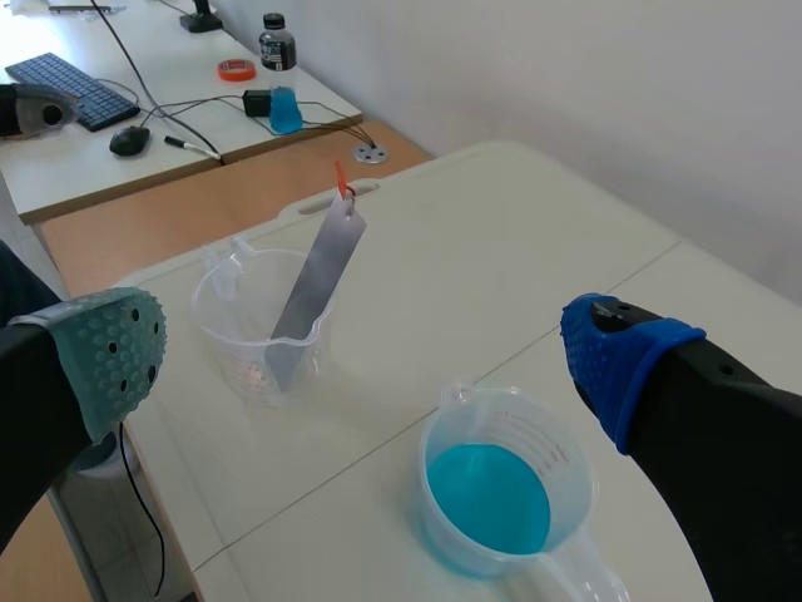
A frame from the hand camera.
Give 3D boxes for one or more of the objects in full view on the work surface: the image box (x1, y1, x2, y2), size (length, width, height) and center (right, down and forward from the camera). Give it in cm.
- measuring cup: [192, 237, 333, 405]; [9.8, 8.7, 8.7]; [-9.3, 2.0, 35.4] cm

